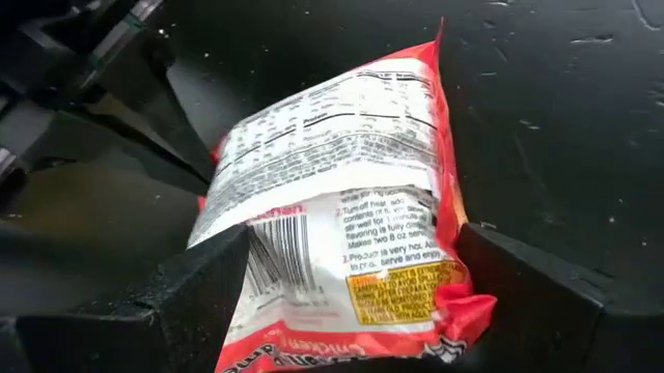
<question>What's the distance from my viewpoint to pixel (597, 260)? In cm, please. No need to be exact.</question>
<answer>10 centimetres</answer>
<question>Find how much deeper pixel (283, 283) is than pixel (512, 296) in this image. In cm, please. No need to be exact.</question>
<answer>2 centimetres</answer>
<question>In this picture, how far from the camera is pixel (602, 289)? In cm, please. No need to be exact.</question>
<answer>7 centimetres</answer>
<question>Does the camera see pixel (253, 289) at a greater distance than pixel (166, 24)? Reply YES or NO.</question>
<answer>NO</answer>
